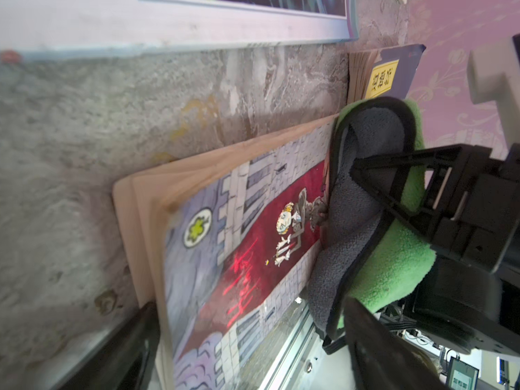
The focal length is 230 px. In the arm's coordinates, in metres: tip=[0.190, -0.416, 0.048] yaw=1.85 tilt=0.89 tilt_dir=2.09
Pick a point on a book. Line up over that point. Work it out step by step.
Book: at (219, 214)
Spot straight below the gripper: (216, 284)
Offset right in the picture ~ 0.002 m
Offset up in the picture ~ 0.033 m
Picture right, in the arm's axes = (cos(yaw), sin(yaw)) = (cos(1.85), sin(1.85)) = (-0.276, 0.961)
Picture up, in the arm's axes = (-sin(yaw), cos(yaw)) = (-0.961, -0.276)
Move = offset right * picture right + offset up * picture up = 0.002 * (-0.276, 0.961) + 0.033 * (-0.961, -0.276) = (-0.032, -0.007) m
New position = tip + move = (0.190, -0.416) + (-0.032, -0.007) = (0.158, -0.423) m
Distance to move = sqrt((-0.032)**2 + (-0.007)**2) = 0.033 m
Lined up already (within 0.02 m)? 0.033 >= 0.02, so no
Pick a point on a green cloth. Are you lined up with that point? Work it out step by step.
Green cloth: at (399, 262)
Spot straight below the gripper: (216, 284)
Offset right in the picture ~ 0.132 m
Offset up in the picture ~ -0.034 m, after correcting for the viewing angle (in raw pixels, the point is above the landing spot)
Picture right, in the arm's axes = (cos(yaw), sin(yaw)) = (cos(1.85), sin(1.85)) = (-0.276, 0.961)
Picture up, in the arm's axes = (-sin(yaw), cos(yaw)) = (-0.961, -0.276)
Move = offset right * picture right + offset up * picture up = 0.132 * (-0.276, 0.961) + (-0.034) * (-0.961, -0.276) = (-0.004, 0.136) m
New position = tip + move = (0.190, -0.416) + (-0.004, 0.136) = (0.186, -0.280) m
Distance to move = sqrt((-0.004)**2 + 0.136**2) = 0.136 m
Lined up (within 0.02 m)? 0.136 >= 0.02, so no
